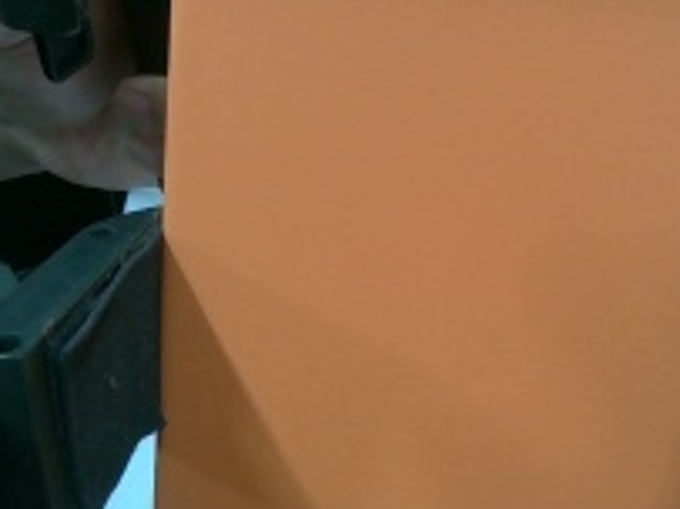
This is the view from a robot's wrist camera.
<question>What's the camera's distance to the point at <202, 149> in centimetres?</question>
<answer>8 cm.</answer>
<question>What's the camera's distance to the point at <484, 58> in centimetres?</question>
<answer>7 cm.</answer>
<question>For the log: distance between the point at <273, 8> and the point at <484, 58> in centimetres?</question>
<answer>2 cm.</answer>
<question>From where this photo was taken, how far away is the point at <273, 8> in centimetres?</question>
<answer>8 cm.</answer>
